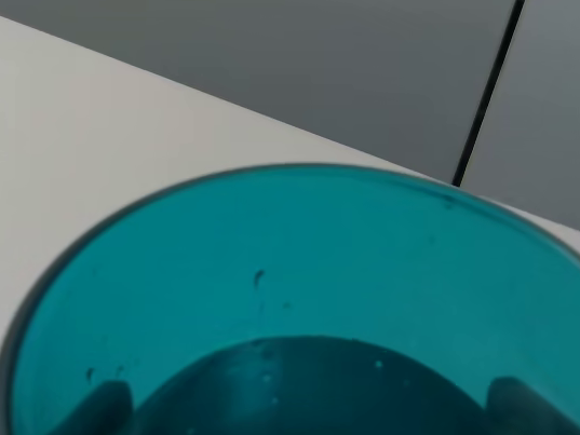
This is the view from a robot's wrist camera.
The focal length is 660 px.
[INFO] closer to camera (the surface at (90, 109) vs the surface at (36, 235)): surface at (36, 235)
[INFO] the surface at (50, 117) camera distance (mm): 299
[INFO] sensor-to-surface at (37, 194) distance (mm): 257
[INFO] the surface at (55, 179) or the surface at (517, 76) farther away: surface at (517, 76)
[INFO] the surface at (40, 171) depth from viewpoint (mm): 268
